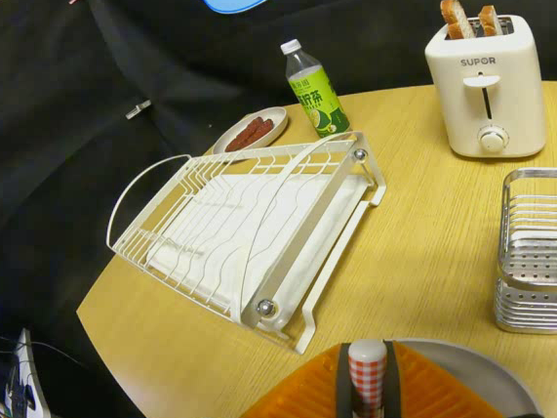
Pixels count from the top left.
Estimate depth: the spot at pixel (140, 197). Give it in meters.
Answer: 1.092
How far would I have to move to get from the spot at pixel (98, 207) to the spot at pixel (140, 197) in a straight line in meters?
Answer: 0.173
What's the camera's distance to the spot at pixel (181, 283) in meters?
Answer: 0.468
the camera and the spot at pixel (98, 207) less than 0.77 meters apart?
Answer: no
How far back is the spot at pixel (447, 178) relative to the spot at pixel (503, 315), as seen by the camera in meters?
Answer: 0.163
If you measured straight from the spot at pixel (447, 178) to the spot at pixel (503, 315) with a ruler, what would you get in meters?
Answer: 0.215
